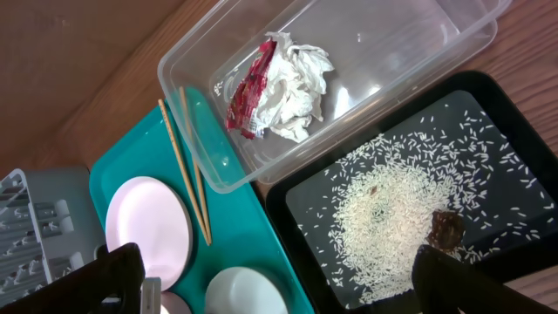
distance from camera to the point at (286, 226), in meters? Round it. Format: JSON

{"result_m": 0.37}

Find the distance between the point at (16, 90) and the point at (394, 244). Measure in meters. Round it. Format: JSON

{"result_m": 0.62}

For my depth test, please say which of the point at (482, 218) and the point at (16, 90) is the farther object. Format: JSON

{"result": "point at (16, 90)"}

